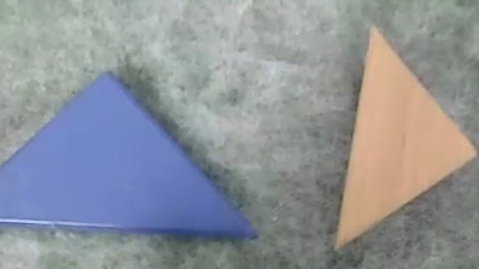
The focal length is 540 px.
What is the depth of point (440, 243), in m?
0.125
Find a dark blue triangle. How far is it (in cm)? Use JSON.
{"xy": [100, 168], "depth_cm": 11.6}
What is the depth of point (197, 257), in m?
0.124
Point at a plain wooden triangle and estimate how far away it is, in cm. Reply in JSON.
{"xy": [397, 144], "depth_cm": 11.5}
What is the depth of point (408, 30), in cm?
12.2
